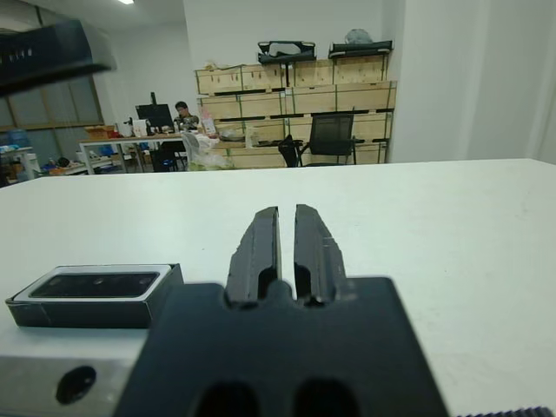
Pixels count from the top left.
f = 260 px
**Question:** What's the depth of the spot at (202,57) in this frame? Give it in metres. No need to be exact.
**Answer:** 2.79 metres

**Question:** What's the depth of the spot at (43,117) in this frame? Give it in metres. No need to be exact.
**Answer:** 3.81 metres

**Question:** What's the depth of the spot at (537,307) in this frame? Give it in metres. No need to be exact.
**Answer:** 0.17 metres

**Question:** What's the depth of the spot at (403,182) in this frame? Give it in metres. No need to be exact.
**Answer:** 0.49 metres

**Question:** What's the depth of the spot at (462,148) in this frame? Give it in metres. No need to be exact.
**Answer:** 2.35 metres

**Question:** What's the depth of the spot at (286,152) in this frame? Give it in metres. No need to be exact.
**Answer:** 2.36 metres

